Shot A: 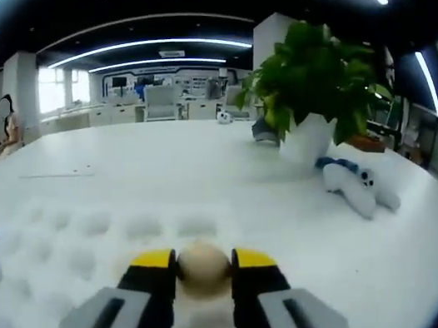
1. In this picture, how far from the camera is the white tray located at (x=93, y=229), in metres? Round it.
0.16 meters
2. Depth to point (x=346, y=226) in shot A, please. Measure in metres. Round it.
0.19 meters
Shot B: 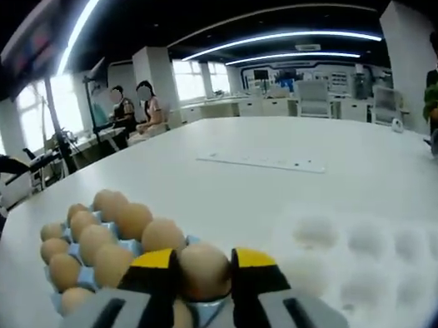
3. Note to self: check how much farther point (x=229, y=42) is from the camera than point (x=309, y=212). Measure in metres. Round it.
3.95 meters
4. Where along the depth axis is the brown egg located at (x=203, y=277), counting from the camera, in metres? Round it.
0.08 meters
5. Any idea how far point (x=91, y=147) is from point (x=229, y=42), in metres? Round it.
4.53 meters
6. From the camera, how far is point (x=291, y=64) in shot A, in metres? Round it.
0.28 meters
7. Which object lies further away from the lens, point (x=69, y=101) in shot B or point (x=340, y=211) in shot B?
point (x=69, y=101) in shot B
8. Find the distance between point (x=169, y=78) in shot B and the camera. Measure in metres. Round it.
4.05 meters
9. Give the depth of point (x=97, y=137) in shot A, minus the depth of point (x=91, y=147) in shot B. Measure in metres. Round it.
-1.14 meters
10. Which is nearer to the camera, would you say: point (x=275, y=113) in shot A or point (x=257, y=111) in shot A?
point (x=275, y=113) in shot A
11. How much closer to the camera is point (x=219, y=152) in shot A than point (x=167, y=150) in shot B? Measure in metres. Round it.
0.11 meters
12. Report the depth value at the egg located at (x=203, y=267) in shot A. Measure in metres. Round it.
0.09 meters
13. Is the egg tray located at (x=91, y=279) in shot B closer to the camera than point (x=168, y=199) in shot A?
yes
